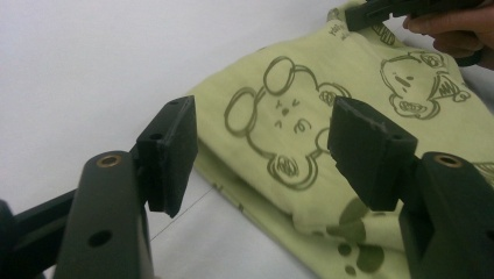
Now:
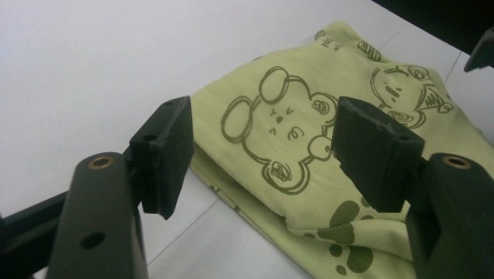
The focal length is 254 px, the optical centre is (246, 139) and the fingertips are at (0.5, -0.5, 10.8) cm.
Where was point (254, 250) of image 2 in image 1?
[259, 248]
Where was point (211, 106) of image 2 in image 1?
[214, 98]
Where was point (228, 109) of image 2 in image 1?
[232, 102]
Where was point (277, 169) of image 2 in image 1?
[284, 163]
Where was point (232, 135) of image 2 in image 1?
[236, 128]
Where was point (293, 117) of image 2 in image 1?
[299, 109]
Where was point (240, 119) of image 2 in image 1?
[244, 111]
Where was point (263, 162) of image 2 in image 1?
[269, 156]
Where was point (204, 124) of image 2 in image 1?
[207, 117]
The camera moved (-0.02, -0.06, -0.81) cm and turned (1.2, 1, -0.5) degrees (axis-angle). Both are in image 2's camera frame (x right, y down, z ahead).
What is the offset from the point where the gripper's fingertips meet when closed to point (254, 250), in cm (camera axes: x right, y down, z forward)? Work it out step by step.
Match in image 1: (259, 248)
Lens distortion: small
Without the rotation = (259, 248) rotated by (-1.2, -1, 0.5) degrees = (254, 254)
Disparity in y = 254 − 250 = 4 px, too small to triangulate
Depth by eye ≈ 15.2 cm
Right of the camera = (x − centre x) × depth / focal length = (254 − 246) × 15.2 / 254 = 0.5 cm
Down from the camera = (y − centre y) × depth / focal length = (250 − 139) × 15.2 / 254 = 6.6 cm
From the fingertips = (right, down, depth) − fingertips = (0.5, 6.6, 15.2) − (0.5, -0.5, 10.8) = (0.0, 7.1, 4.4) cm
Between the fingers? no
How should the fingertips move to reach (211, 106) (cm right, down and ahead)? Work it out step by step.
Match in image 1: (214, 98)
Lens distortion: small
Without the rotation = (214, 98) rotated by (-1.2, -1, 0.5) degrees = (210, 103)
Disparity in y = 103 − 106 = -3 px, too small to triangulate
Depth by eye ≈ 16.8 cm
Right of the camera = (x − centre x) × depth / focal length = (211 − 246) × 16.8 / 254 = -2.3 cm
Down from the camera = (y − centre y) × depth / focal length = (106 − 139) × 16.8 / 254 = -2.2 cm
From the fingertips = (right, down, depth) − fingertips = (-2.3, -2.2, 16.8) − (0.5, -0.5, 10.8) = (-2.8, -1.7, 6.0) cm
Between the fingers? no
